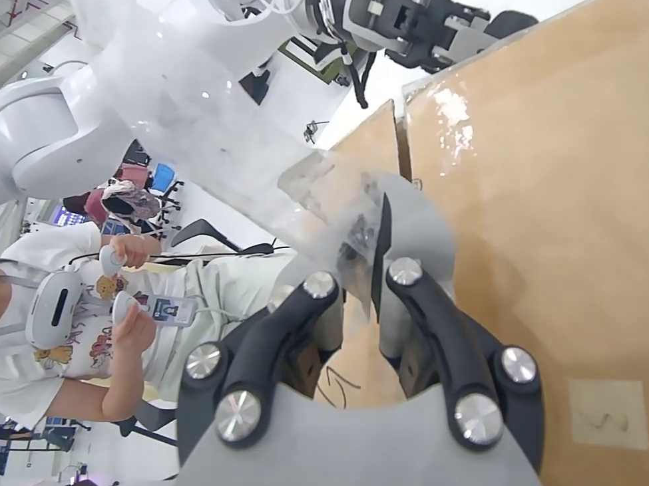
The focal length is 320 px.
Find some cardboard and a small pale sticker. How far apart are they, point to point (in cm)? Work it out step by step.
Cardboard: pixel (590, 173), depth: about 11.1 cm
Small pale sticker: pixel (608, 411), depth: about 8.9 cm
Gap in the image plane: about 7.5 cm
Depth gap = 11.1 - 8.9 = 2.2 cm
Distance = sqrt(gap in the image plane^2 + depth gap^2) = sqrt(7.5^2 + 2.2^2) = 7.8 cm
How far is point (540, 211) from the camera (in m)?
0.120
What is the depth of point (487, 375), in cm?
6.4
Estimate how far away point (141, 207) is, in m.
3.137
